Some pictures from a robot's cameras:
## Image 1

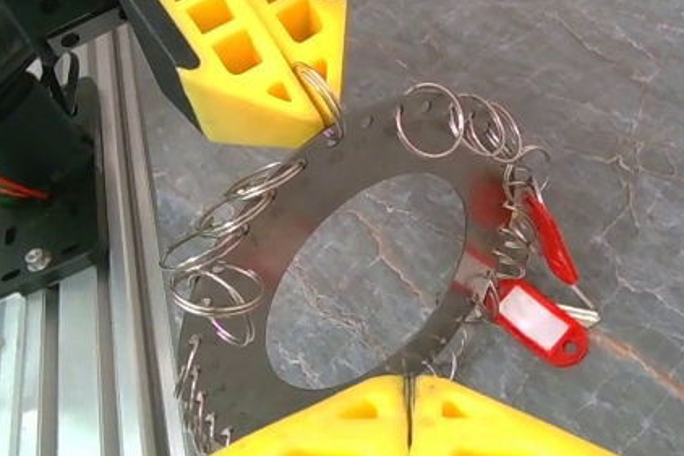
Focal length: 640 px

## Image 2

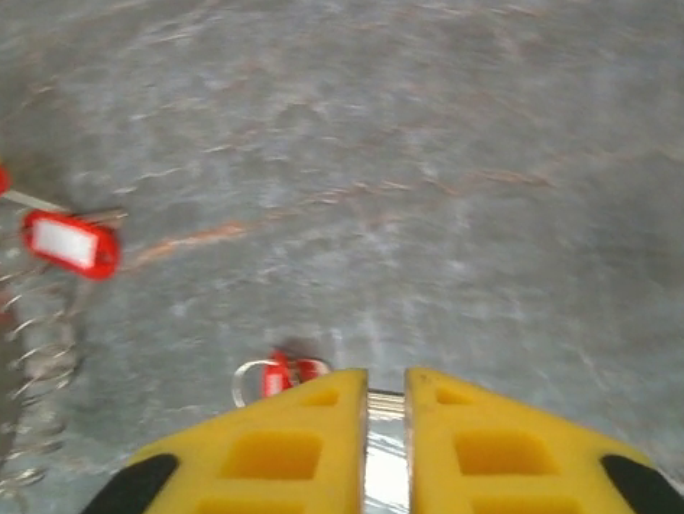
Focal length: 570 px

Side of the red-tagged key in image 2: left.
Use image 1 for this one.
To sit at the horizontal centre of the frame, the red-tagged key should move left.
